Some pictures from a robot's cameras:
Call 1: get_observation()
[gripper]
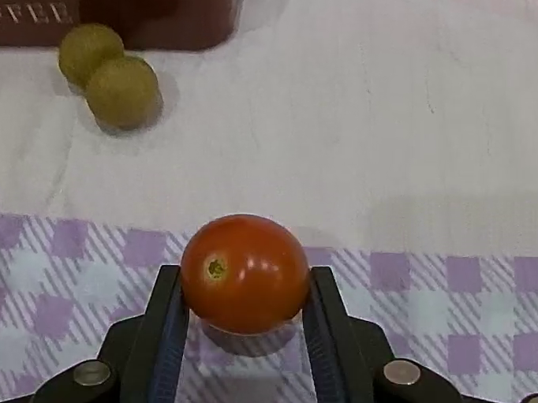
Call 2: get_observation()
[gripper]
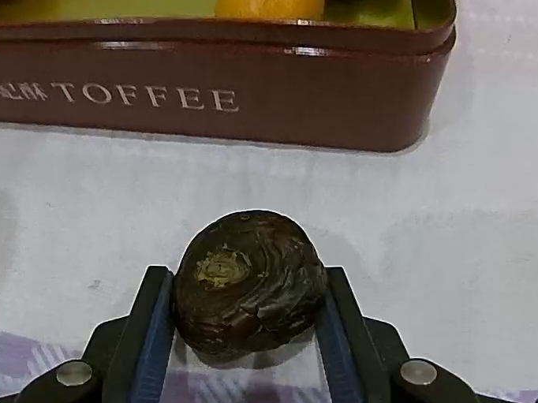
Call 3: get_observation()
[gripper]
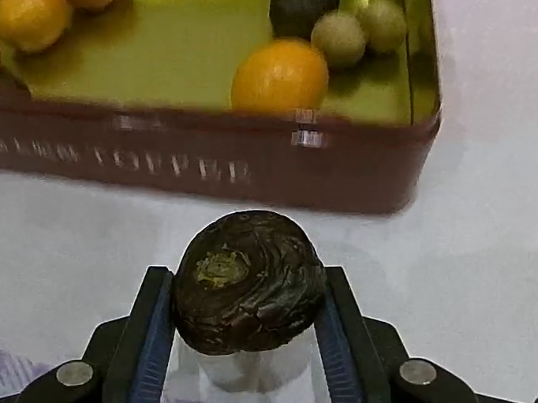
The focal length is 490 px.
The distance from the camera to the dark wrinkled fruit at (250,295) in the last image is 10.2 centimeters.
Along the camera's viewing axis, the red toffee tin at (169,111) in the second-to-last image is 15.1 centimeters out.
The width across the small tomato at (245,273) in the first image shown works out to 2.9 centimeters.
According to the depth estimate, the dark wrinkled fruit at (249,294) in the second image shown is 10.4 centimeters from the camera.
